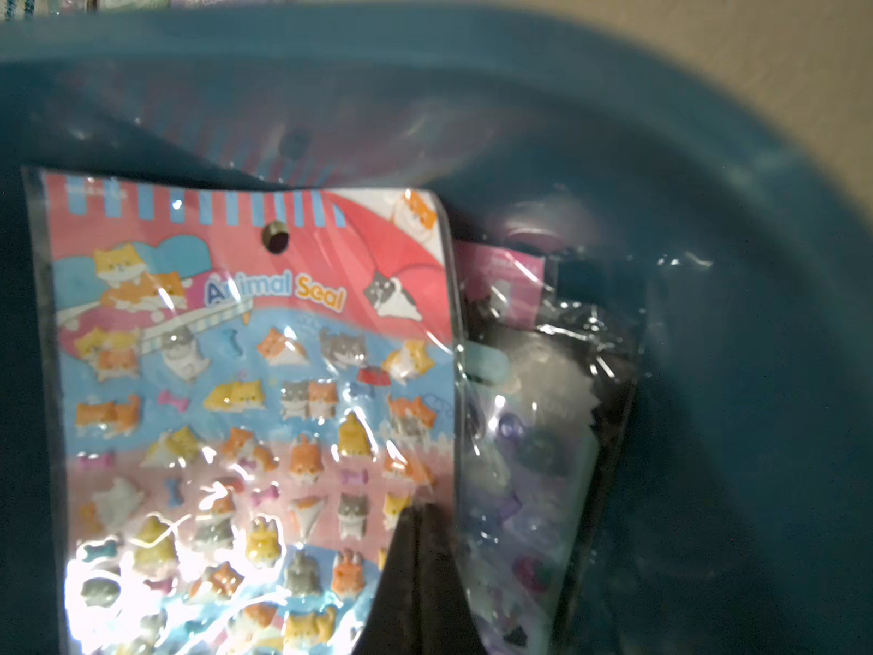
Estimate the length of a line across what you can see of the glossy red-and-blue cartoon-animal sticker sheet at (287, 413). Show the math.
Real size ≈ 9.8 cm
Opposite edges: (58, 413), (453, 413)
Apparent size = 453 − 58 = 395 px
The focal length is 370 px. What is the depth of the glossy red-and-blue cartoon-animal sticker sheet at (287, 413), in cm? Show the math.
Distance = focal length × real size ÷ apparent size = 370 × 9.8 ÷ 395 = 9.2 cm
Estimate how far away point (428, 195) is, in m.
0.088
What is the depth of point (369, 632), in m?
0.060
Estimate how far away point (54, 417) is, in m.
0.091
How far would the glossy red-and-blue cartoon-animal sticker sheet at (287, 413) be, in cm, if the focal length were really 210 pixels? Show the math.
Distance = focal length × real size ÷ apparent size = 210 × 9.8 ÷ 395 = 5.2 cm
